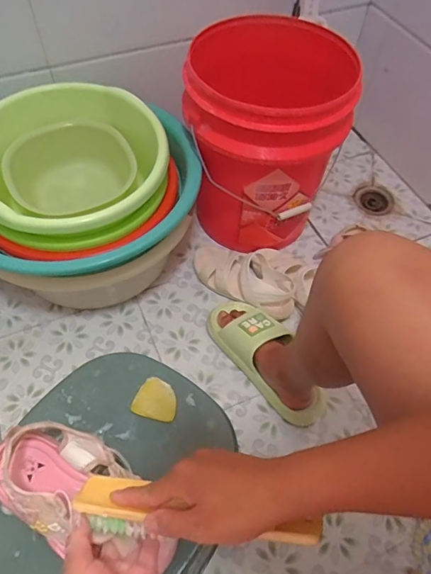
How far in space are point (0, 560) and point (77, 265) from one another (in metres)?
0.410

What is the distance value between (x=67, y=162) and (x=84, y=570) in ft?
2.554

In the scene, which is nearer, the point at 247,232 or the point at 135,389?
the point at 135,389

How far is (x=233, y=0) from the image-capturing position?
3.884ft

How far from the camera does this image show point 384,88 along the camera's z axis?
1.147 metres

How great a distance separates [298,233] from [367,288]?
2.216 ft

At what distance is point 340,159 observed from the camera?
1.253 meters

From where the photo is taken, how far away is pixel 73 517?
377 millimetres

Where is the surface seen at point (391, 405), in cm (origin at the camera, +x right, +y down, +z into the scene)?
(15.3, 10.3, 38.4)

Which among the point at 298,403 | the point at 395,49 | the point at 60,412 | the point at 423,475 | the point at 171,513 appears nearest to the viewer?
the point at 423,475

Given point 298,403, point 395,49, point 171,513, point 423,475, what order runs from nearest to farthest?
point 423,475
point 171,513
point 298,403
point 395,49

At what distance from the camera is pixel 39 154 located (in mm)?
887

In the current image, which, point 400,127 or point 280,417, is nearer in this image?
point 280,417

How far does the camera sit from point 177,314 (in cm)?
92.2

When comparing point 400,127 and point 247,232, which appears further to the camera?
point 400,127

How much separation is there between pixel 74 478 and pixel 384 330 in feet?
1.119

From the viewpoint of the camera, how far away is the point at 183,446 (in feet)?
1.642

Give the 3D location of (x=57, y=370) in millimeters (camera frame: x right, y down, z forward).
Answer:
(-304, 160, 848)

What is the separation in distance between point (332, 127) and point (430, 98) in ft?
1.650

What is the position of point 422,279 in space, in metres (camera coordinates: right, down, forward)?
(0.172, -0.006, 0.369)

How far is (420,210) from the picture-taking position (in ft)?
3.748

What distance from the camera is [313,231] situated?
1078 millimetres

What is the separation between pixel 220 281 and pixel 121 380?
0.438 metres
